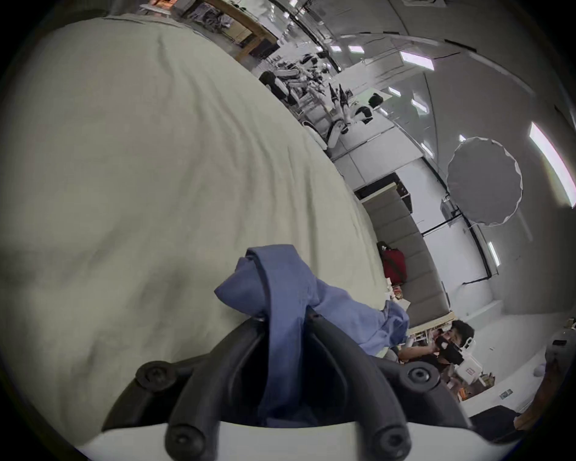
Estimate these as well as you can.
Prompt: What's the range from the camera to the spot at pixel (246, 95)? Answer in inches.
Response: 15.0

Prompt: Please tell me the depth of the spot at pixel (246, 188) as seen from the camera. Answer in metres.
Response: 0.206

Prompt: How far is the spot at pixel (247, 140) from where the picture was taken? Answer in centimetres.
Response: 26.4

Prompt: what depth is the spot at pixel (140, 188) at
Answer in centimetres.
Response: 9.6

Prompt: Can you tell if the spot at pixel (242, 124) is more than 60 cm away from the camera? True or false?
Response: false

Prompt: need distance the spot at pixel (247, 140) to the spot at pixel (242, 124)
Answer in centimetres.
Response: 4.5

